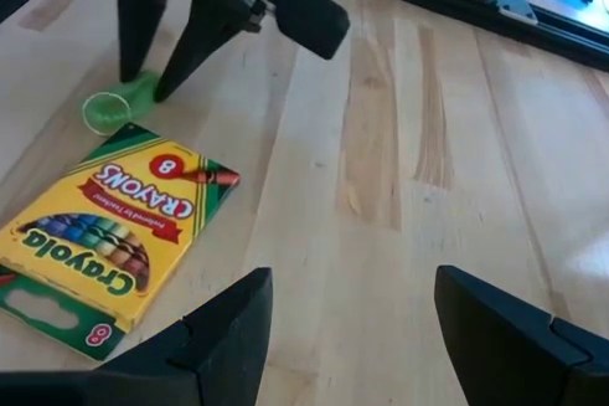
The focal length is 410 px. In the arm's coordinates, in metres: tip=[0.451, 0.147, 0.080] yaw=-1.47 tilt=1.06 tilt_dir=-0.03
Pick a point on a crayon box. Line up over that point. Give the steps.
Crayon box: pixel (75, 266)
Where the gripper would land: (306, 389)
Gap right in the picture ≈ -0.103 m
Gap up in the picture ≈ 0.038 m
Picture right, in the arm's axes = (cos(yaw), sin(yaw)) = (cos(-1.47), sin(-1.47)) = (0.101, -0.995)
Picture up, in the arm's axes = (-sin(yaw), cos(yaw)) = (0.995, 0.101)
Move = gap right * picture right + gap up * picture up = -0.103 * (0.101, -0.995) + 0.038 * (0.995, 0.101) = (0.027, 0.106) m
Target = tip + move = (0.451, 0.147) + (0.027, 0.106) = (0.478, 0.253) m
Length of the move = sqrt(0.027^2 + 0.106^2) = 0.109 m
Lined up before the move (within 0.02 m)? 0.109 >= 0.02, so no
